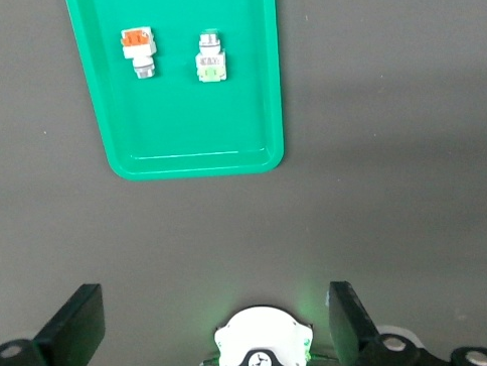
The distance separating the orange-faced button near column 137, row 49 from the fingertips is four hundred twenty-nine millimetres.
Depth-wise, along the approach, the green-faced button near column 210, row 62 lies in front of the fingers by three hundred sixty-nine millimetres.
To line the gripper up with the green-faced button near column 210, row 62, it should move thirty-two millimetres left and one hundred sixty-two millimetres up.
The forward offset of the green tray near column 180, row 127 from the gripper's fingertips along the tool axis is four hundred thirty-two millimetres.
